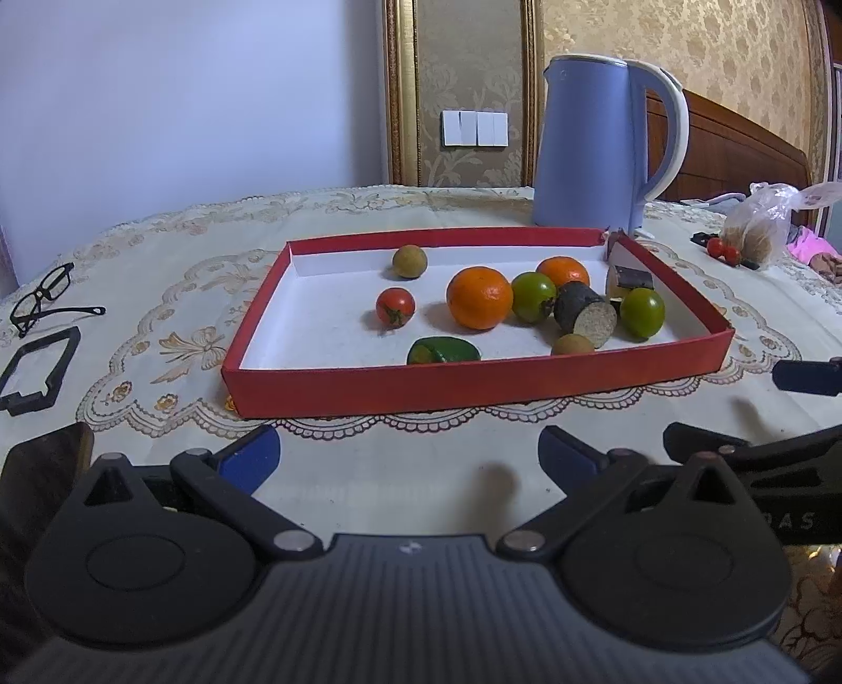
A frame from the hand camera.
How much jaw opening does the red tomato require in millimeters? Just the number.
27

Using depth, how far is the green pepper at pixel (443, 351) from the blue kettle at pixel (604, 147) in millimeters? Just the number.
348

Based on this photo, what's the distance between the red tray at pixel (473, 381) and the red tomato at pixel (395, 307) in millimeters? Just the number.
85

